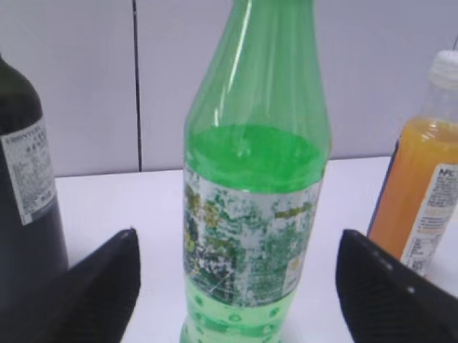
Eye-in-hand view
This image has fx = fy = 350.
need to line up on the wine bottle located at x=33, y=257, how much each way
(in millimetres) Format: JSON Count right and down as positive.
Answer:
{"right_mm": -121, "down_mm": 56}
Would a 50 millimetres advance of the TCP along its approach vector fall short of the orange juice bottle located at x=418, y=194? Format: JSON
Answer:
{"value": true}
Determine the left-right offset of the orange juice bottle located at x=418, y=194 from the fingertips. (in millimetres) Format: JSON Count right as positive.
Answer:
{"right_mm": 126}
Give the along-axis distance from the fingertip plane to the wine bottle located at x=33, y=257. (in millimetres) Format: JSON
Answer:
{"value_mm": 76}
